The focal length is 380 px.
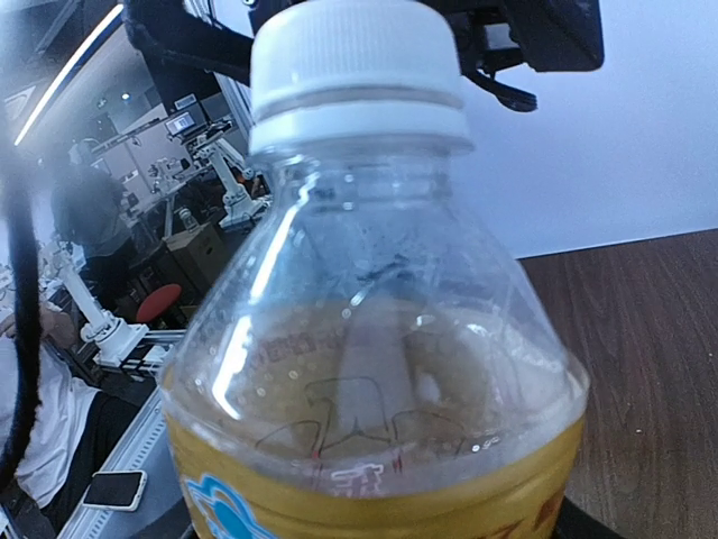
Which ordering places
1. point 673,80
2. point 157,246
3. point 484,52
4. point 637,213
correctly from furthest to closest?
point 157,246 > point 637,213 > point 673,80 > point 484,52

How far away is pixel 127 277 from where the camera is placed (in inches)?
93.21

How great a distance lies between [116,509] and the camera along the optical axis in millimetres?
458

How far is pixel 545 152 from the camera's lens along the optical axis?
22.68 inches

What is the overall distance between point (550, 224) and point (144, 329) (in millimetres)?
1017

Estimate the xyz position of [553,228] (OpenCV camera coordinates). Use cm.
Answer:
(35.2, -7.2, 64.9)

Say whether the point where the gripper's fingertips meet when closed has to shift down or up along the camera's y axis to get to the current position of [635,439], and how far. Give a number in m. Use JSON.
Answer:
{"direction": "down", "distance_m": 0.133}

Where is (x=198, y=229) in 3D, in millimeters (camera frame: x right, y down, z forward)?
(-1354, -306, 2894)

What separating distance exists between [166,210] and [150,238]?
19.45 inches

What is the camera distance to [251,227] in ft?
4.492

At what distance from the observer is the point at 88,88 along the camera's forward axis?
3.027m

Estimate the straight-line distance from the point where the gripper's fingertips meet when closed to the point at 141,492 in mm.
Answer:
625

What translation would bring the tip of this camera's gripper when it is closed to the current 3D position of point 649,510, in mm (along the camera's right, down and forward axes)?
(276, 183, 153)

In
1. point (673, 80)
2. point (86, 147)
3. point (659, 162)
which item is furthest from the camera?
point (86, 147)

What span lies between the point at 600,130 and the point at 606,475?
517 mm

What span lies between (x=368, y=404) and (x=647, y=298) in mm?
585

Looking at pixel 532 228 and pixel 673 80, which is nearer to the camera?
pixel 673 80

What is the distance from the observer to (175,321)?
6.543ft

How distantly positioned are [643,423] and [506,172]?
0.457m

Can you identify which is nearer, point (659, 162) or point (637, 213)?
point (659, 162)

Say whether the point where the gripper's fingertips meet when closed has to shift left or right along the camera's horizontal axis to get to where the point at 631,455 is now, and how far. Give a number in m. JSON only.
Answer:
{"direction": "right", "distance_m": 0.283}

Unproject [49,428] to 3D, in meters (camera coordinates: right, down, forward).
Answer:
(-0.780, 0.399, 0.659)

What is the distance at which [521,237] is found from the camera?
0.681m

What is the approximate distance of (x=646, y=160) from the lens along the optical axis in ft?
1.702

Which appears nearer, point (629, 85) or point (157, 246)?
point (629, 85)

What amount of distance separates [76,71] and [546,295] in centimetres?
477.2

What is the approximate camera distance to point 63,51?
105.56 inches
